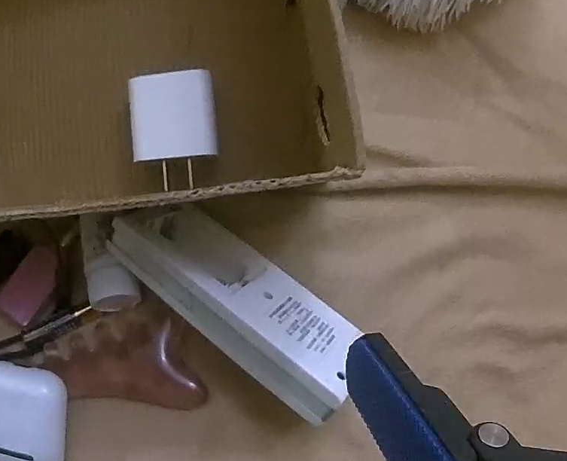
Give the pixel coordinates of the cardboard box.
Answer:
[320, 39]

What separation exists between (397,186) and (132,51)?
157 mm

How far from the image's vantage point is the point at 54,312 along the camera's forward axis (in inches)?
8.11

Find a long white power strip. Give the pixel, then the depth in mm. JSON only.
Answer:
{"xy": [237, 310], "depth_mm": 175}

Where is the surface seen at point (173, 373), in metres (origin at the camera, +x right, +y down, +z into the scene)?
(-0.047, 0.065, 0.198)

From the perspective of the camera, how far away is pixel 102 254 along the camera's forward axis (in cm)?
19.9

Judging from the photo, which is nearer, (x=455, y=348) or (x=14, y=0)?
(x=455, y=348)

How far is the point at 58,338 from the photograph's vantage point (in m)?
0.20

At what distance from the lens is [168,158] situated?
0.21m

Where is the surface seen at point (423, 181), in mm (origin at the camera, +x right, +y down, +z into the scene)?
(71, -23, 226)

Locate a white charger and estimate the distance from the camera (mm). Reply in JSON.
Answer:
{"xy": [173, 126], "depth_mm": 208}

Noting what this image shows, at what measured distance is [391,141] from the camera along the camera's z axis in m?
0.24

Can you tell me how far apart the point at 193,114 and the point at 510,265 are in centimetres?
17.2

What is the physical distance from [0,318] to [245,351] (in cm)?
13.2

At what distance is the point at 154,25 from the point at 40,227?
12.8 cm

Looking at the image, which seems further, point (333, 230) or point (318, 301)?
point (333, 230)

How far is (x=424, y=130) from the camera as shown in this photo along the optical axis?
0.784ft

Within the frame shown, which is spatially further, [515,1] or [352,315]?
[515,1]

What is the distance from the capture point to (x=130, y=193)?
0.23m

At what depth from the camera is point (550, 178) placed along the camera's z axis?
8.71 inches

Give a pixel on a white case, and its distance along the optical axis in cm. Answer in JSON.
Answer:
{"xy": [20, 419], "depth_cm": 16.4}
